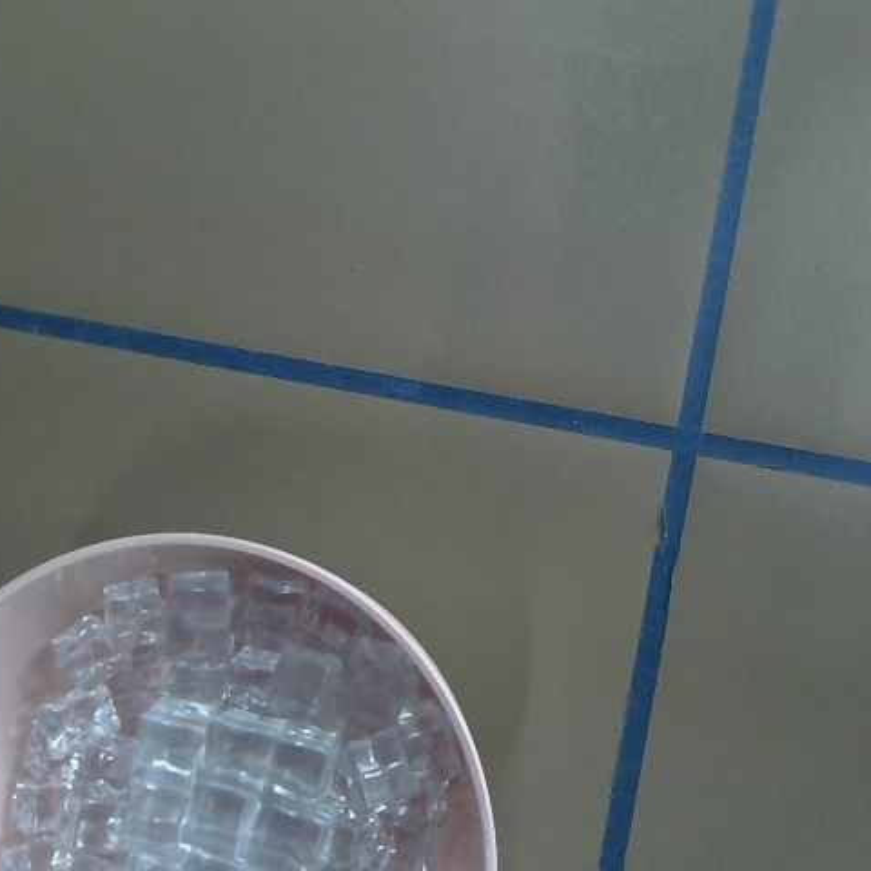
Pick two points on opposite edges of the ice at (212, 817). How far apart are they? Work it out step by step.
True size ≈ 2.3 cm
Opposite edges: (188, 810), (249, 828)
Size in the image = √((249 - 188)² + (828 - 810)²) = 64 px
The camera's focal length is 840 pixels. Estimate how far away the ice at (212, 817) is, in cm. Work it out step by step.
Distance from the camera = focal length × true size / size in the image = 840 × 2.3 / 64 = 30.2 cm
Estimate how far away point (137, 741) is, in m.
0.306
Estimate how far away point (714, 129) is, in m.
0.365
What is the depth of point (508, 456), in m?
0.359
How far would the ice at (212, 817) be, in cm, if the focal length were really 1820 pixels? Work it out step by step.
Distance from the camera = focal length × true size / size in the image = 1820 × 2.3 / 64 = 65.4 cm
